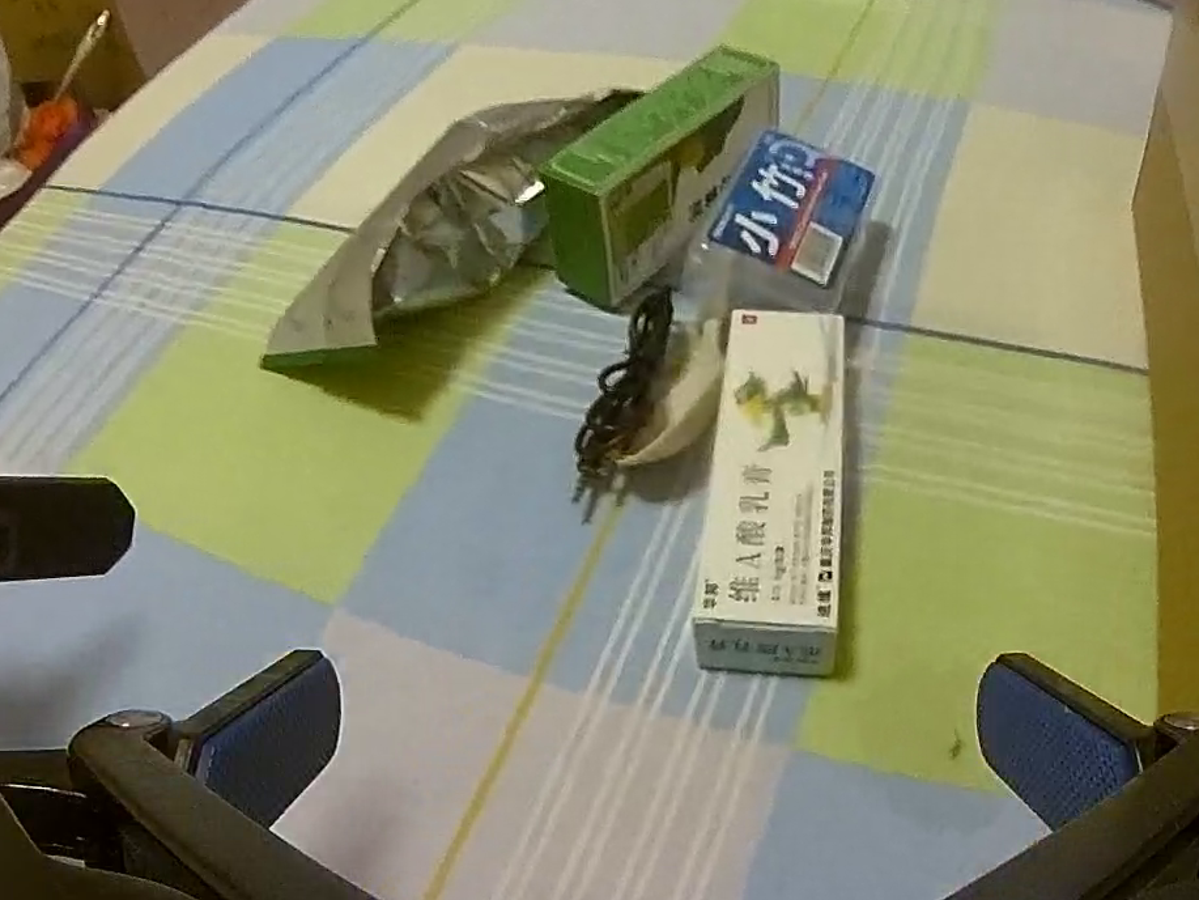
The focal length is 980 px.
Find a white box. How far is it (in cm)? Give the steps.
Pixel: (774, 510)
Endpoints: (710, 489), (841, 495)
Size in pixels = √((841 − 710)² + (495 − 489)²) = 131 px
Real size ≈ 3.8 cm
Depth = focal length × real size ÷ size in pixels = 980 × 3.8 ÷ 131 = 28.4 cm
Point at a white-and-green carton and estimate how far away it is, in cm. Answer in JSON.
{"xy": [643, 179], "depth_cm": 35.6}
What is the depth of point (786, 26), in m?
0.528
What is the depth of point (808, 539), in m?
0.270
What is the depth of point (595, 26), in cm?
54.2
